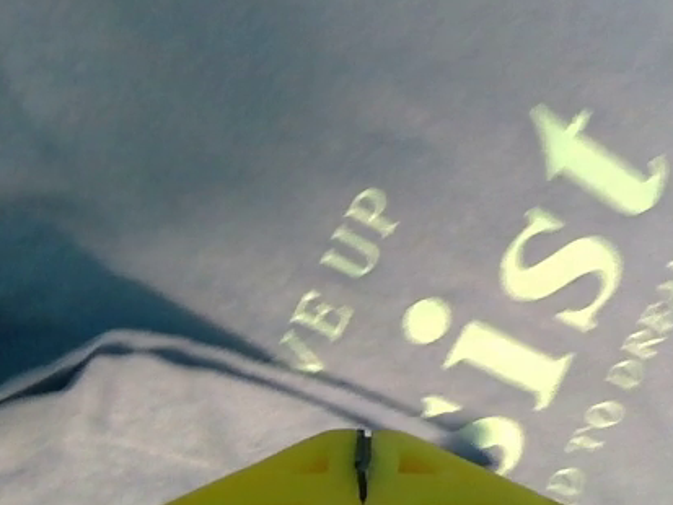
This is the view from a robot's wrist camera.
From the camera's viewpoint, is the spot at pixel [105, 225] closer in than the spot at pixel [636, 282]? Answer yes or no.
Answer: yes
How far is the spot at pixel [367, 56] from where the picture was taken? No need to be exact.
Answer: around 13 cm
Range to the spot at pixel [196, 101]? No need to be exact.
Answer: around 12 cm
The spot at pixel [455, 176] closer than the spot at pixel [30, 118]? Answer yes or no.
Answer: no
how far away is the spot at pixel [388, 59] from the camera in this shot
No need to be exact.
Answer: around 13 cm
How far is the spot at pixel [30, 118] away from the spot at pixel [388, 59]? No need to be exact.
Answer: around 7 cm
